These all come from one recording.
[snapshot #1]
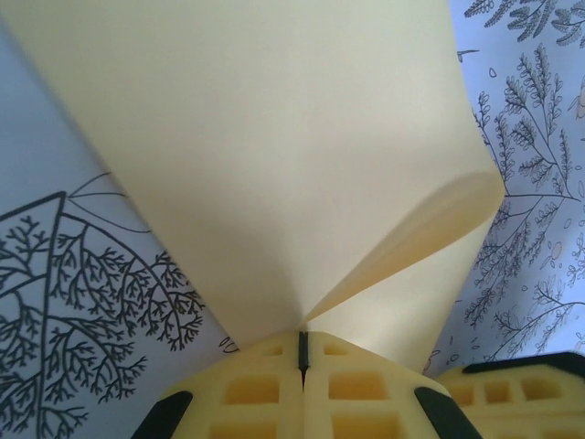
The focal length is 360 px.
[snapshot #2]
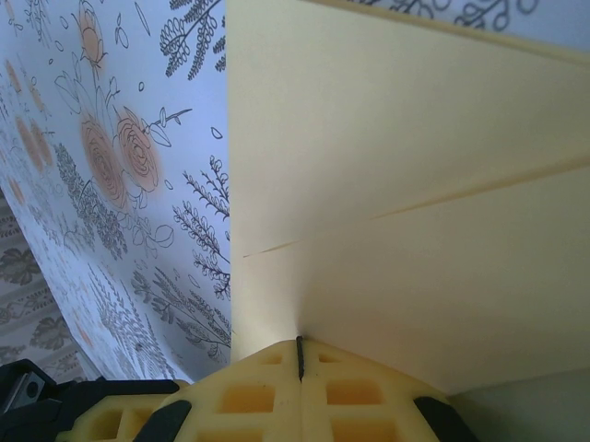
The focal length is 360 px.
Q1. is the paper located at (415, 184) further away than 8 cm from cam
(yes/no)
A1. No.

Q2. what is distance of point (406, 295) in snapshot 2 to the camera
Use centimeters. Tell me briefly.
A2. 6.4 cm or so.

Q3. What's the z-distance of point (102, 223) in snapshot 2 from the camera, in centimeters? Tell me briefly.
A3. The camera is 19.0 cm from point (102, 223) in snapshot 2.

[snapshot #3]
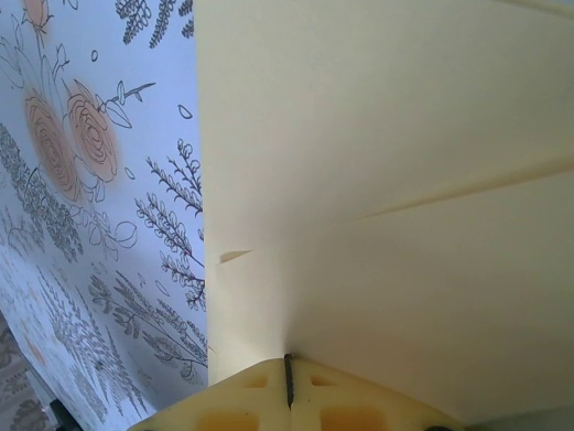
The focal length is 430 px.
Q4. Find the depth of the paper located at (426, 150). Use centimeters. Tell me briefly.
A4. The paper located at (426, 150) sits about 5.2 cm away.

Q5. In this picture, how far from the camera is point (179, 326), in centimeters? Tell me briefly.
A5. The depth is 13.3 cm.

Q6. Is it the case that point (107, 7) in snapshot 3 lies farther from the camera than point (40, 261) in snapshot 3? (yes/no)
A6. No.

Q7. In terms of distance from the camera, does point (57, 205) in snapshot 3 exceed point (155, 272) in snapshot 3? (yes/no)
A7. Yes.

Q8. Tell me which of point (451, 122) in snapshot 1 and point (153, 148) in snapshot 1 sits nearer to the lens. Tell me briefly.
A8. I'd say point (153, 148) in snapshot 1.

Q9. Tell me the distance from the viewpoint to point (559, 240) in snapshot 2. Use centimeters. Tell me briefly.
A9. Estimated at 4.3 cm.

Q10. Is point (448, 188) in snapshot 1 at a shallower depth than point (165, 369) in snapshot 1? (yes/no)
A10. No.

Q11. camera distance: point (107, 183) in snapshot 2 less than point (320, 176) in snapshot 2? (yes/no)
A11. No.

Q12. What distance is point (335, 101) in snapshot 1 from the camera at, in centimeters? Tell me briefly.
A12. Somewhere near 8.4 cm.

